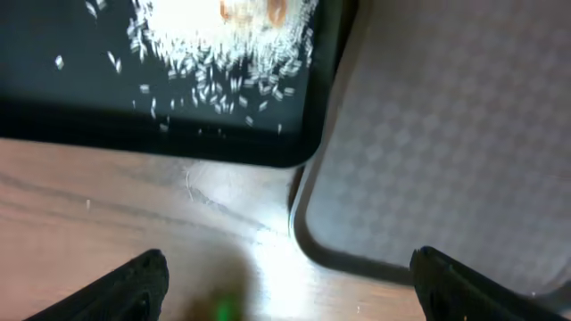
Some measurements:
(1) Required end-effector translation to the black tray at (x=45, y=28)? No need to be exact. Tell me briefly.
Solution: Looks like 16 cm left, 7 cm up and 14 cm forward.
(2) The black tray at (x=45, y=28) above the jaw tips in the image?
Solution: Yes.
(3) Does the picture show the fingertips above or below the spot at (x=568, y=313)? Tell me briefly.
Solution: The fingertips appear above the spot at (x=568, y=313) in the picture.
